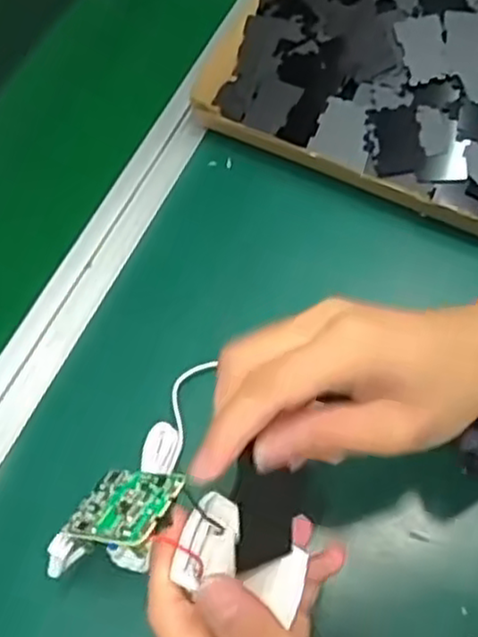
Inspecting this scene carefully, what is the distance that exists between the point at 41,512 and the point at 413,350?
0.33 meters

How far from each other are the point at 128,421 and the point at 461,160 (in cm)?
30.6

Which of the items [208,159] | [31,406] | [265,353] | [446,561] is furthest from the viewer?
[208,159]

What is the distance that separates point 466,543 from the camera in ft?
1.30

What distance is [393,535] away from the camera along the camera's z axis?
400mm

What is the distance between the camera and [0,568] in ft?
1.60

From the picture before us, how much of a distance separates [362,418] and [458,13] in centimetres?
35.3

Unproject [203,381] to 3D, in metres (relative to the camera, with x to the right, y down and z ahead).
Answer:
(-0.021, 0.037, 0.433)

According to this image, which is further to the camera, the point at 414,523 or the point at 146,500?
the point at 414,523

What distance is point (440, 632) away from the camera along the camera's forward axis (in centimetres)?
37.3

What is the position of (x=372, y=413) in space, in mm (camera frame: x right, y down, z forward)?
(54, 37, 280)

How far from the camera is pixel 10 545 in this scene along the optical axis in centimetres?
49.4

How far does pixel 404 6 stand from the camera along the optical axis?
492 mm

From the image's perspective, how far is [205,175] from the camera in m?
0.51

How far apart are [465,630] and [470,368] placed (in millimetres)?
171

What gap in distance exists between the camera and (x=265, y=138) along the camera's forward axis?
48.1 cm

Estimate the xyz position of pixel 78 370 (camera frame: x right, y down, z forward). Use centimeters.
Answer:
(-11.5, 3.5, 51.9)

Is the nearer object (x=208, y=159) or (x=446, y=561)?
(x=446, y=561)

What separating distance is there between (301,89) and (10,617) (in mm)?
405

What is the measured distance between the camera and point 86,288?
1.607 feet

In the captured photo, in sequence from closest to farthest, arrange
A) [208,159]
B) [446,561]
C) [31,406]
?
[446,561], [31,406], [208,159]

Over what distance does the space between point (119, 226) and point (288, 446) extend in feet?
0.91
